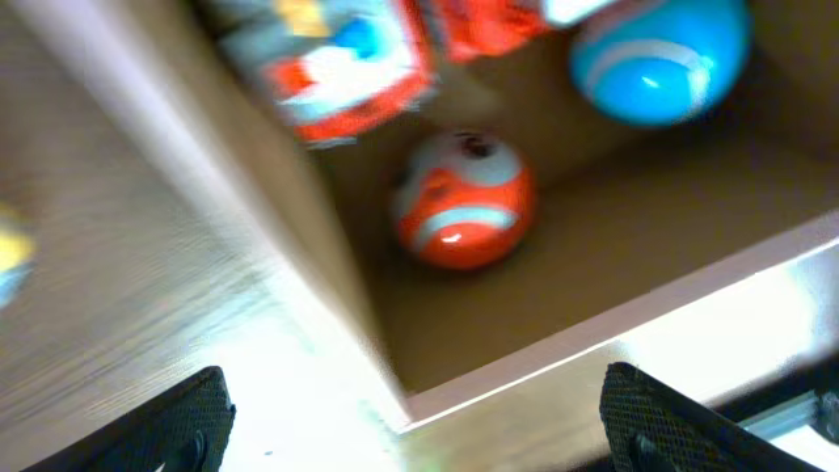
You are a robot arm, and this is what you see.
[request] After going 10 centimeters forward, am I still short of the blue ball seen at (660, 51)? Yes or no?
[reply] no
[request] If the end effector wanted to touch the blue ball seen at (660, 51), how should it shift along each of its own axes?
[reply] right: 8.1 centimeters, up: 6.6 centimeters, forward: 8.5 centimeters
